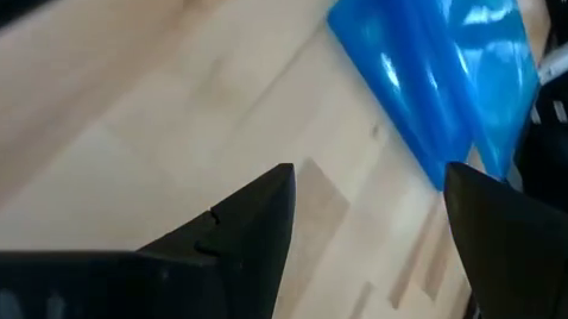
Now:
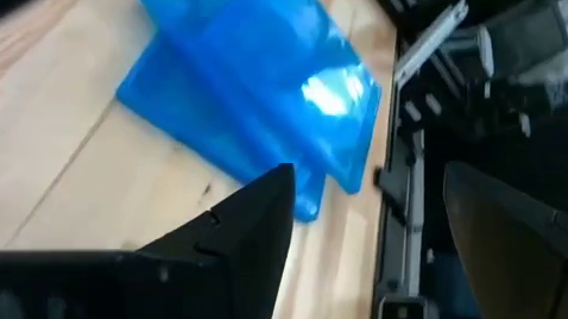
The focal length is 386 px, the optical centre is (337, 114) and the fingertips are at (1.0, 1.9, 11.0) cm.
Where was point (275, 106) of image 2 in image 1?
[450, 65]
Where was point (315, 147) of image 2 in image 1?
[476, 115]
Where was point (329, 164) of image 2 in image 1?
[482, 138]
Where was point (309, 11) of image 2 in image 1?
out of view
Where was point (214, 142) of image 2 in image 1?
[392, 84]
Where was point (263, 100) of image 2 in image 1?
[441, 56]
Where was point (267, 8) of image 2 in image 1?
out of view
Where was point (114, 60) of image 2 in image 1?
out of view
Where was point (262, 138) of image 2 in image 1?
[432, 93]
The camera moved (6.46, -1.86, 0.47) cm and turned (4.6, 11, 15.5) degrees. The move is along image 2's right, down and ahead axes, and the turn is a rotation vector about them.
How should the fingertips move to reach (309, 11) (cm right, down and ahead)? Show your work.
Match in image 1: out of view, so can't triangulate
Estimated depth ~ 33.1 cm
Right of the camera = (x - centre x) * depth / focal length = (309 - 337) * 33.1 / 386 = -2.4 cm
Down from the camera = (y - centre y) * depth / focal length = (11 - 114) * 33.1 / 386 = -8.8 cm
From the fingertips = (right, down, depth) - fingertips = (-2.4, -8.8, 33.1) - (1.0, 1.9, 11.0) = (-3.4, -10.7, 22.1) cm
Between the fingers? no
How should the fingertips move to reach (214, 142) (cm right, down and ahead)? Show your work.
Match in image 1: (392, 84)
Lens distortion: small
Corrected for the turn = (392, 84) rotated by (-4.6, -11, -15.5) degrees = (313, 111)
Shift in x = 313 - 214 = 99 px
Pixels from centre = 313 - 337 = -24 px
Depth = (focal length * move right - pixels from centre * move ahead) / shift = (386 * 6.46 - (-24) * 0.47) / 99 = (2493.56 - (-11.28)) / 99 = 2504.84 / 99 = 25.3 cm
Right of the camera = (x - centre x) * depth / focal length = (214 - 337) * 25.3 / 386 = -8.1 cm
Down from the camera = (y - centre y) * depth / focal length = (142 - 114) * 25.3 / 386 = 1.8 cm
From the fingertips = (right, down, depth) - fingertips = (-8.1, 1.8, 25.3) - (1.0, 1.9, 11.0) = (-9.1, -0.1, 14.3) cm
Between the fingers? no
